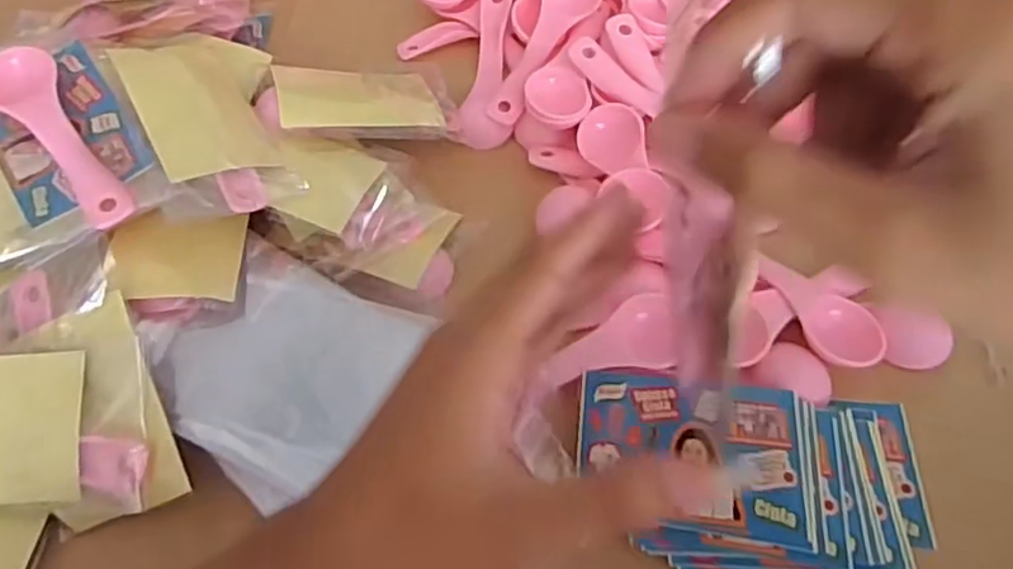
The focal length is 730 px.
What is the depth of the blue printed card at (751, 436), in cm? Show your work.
Edges: (574, 463), (816, 463)
True span: about 10.2 cm
Span in the image = 816 - 574 = 242 px
Distance from the camera = focal length * true span / span in the image = 730 * 10.2 / 242 = 30.8 cm
